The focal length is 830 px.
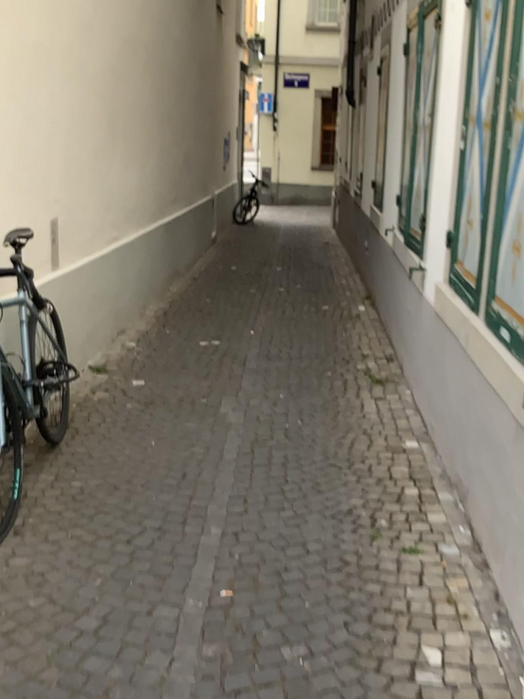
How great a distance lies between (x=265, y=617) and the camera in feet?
8.75

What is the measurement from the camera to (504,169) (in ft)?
9.72

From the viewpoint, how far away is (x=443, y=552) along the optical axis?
3.04m

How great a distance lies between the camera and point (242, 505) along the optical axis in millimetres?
3522

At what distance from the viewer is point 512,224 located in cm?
281

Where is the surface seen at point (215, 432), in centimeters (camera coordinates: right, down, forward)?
(-24, 44, 441)

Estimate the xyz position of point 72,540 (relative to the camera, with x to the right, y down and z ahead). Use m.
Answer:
(-0.70, 0.70, 3.10)

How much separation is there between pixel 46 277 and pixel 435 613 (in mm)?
3003

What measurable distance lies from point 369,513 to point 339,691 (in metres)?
1.18

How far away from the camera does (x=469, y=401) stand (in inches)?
131

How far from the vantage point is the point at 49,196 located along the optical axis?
4.56 meters

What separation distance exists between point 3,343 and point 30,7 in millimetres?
1743

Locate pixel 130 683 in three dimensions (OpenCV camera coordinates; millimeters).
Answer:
(-366, 931, 2333)

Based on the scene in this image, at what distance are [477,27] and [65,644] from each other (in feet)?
9.27

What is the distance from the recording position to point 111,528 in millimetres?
3225

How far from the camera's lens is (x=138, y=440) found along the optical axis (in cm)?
422
